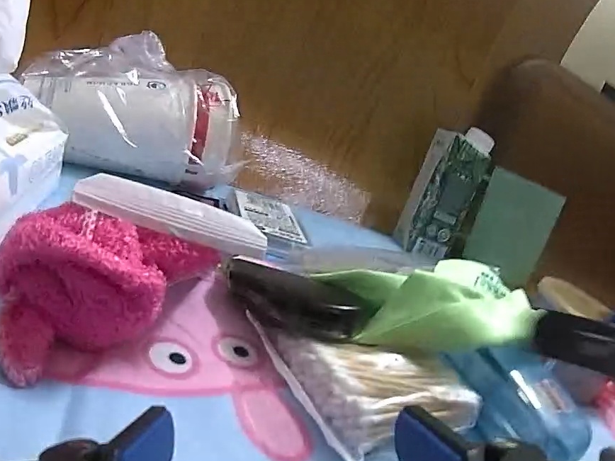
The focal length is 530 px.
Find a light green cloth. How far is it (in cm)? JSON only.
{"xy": [458, 306], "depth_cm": 23.3}
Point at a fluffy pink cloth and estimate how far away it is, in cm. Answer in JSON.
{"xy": [80, 277], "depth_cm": 17.1}
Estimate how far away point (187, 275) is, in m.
0.209
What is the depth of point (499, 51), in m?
0.467
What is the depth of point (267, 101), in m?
0.468
